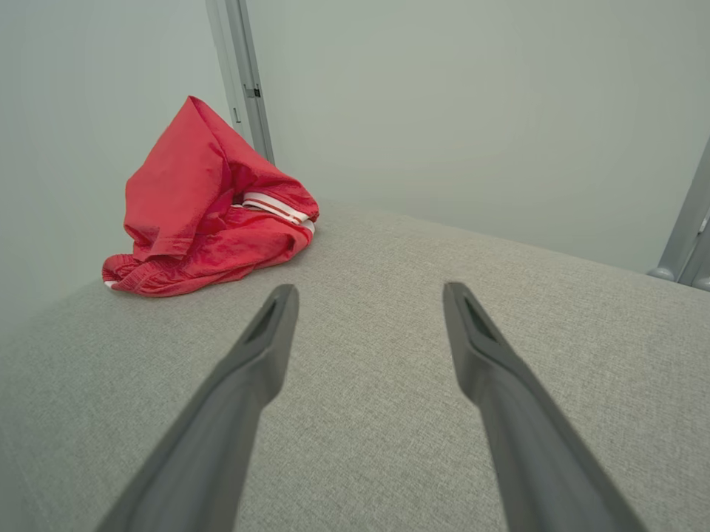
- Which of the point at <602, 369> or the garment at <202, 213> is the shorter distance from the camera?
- the point at <602, 369>
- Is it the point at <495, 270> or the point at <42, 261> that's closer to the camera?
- the point at <495, 270>
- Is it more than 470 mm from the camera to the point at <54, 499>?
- no
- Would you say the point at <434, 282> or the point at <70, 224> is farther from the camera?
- the point at <70, 224>
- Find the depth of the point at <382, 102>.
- approx. 783 mm
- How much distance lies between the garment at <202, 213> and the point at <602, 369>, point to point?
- approx. 388 mm
